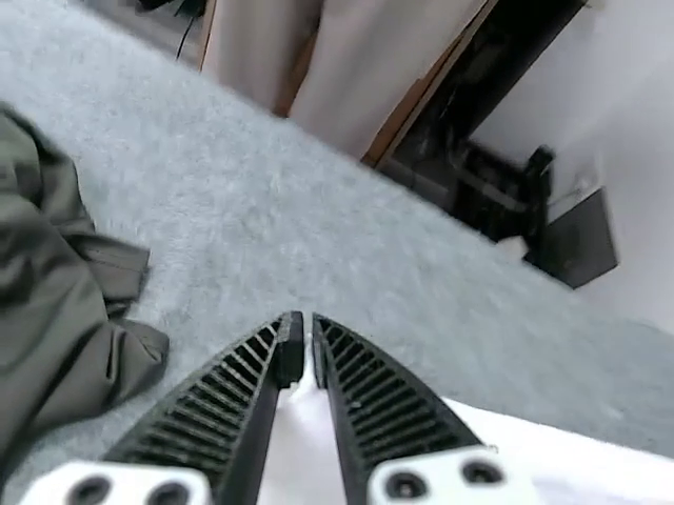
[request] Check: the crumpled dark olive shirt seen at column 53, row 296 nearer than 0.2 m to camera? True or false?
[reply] False
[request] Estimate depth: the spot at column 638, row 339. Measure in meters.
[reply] About 0.393 m
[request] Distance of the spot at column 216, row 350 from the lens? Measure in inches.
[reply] About 11.5 in
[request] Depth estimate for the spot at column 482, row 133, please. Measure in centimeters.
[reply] About 111.5 cm
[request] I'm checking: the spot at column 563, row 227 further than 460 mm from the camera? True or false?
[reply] True
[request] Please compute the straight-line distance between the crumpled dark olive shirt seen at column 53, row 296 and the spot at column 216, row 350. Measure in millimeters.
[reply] About 97 mm
